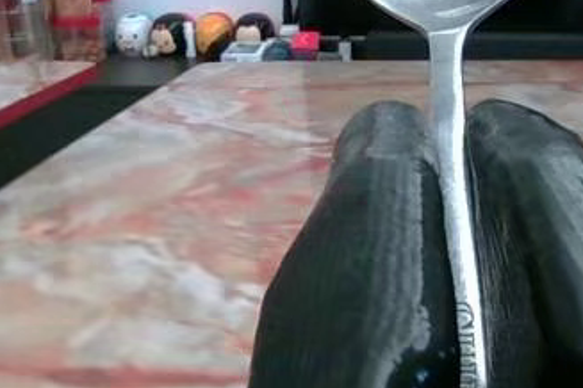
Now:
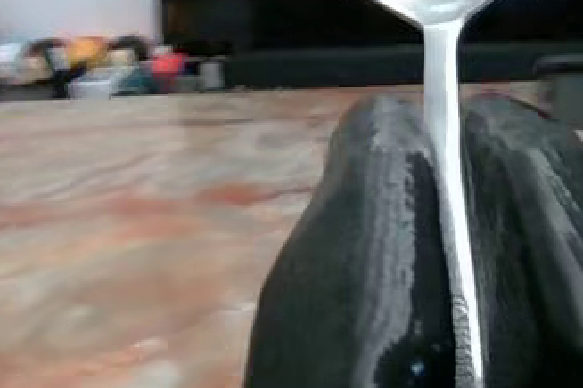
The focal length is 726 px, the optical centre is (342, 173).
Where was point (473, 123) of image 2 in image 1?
on the gripper
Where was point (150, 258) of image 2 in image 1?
hidden
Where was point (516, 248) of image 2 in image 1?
on the gripper
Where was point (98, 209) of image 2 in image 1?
hidden
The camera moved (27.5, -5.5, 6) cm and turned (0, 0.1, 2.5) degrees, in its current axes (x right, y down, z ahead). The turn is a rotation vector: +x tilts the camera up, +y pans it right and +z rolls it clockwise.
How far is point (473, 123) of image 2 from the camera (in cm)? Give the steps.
In image 1: it moves with the camera, so can't triangulate
Depth ≈ 9.4 cm
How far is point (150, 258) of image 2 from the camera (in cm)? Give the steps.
In image 1: hidden, so can't triangulate
Depth ≈ 47.0 cm
